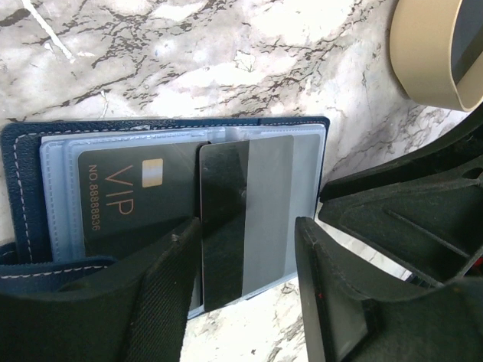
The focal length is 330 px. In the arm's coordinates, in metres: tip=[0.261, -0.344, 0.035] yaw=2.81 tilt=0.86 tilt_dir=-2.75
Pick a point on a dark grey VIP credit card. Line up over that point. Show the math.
Dark grey VIP credit card: pixel (139, 178)
Going straight down, the gripper lands at: (226, 212)
Error right in the picture ≈ -0.039 m
Error up in the picture ≈ 0.027 m
Picture right, in the arm's axes = (cos(yaw), sin(yaw)) = (cos(2.81), sin(2.81)) = (-0.946, 0.326)
Picture up, in the arm's axes = (-sin(yaw), cos(yaw)) = (-0.326, -0.946)
Move = error right · picture right + error up · picture up = -0.039 · (-0.946, 0.326) + 0.027 · (-0.326, -0.946) = (0.028, -0.038) m
Goal = tip + move = (0.261, -0.344) + (0.028, -0.038) = (0.289, -0.382) m
Distance to move = √(0.028² + (-0.038)²) = 0.047 m
Lined up to begin with (within 0.02 m)? 0.047 ≥ 0.02, so no
